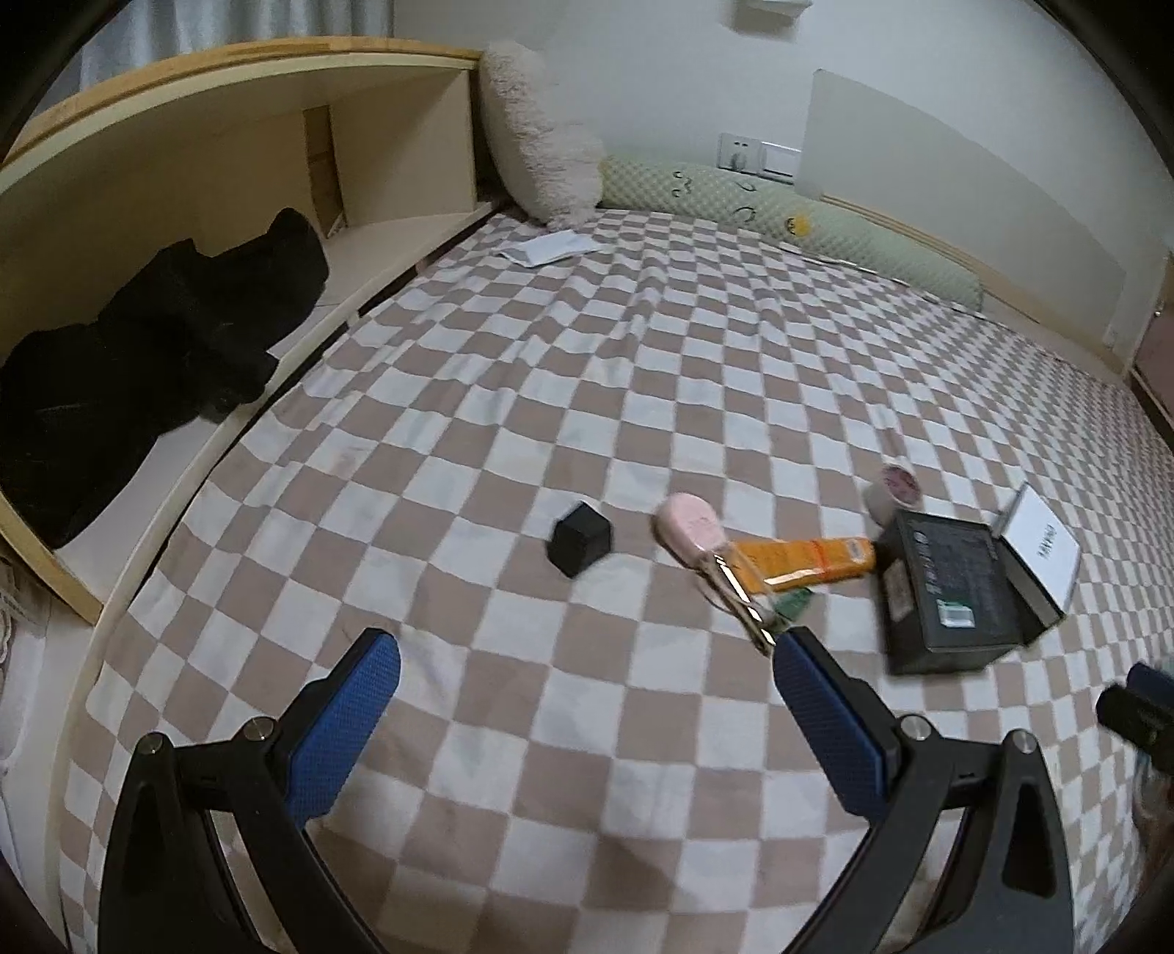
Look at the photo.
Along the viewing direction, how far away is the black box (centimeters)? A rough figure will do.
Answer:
21 cm
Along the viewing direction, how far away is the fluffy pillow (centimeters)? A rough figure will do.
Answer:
49 cm
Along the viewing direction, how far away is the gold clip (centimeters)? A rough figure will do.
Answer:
24 cm
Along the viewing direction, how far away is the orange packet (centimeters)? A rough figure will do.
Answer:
26 cm
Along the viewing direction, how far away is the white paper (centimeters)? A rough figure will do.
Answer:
52 cm
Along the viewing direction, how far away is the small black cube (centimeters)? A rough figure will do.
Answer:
24 cm
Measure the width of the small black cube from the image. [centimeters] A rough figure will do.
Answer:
4 cm
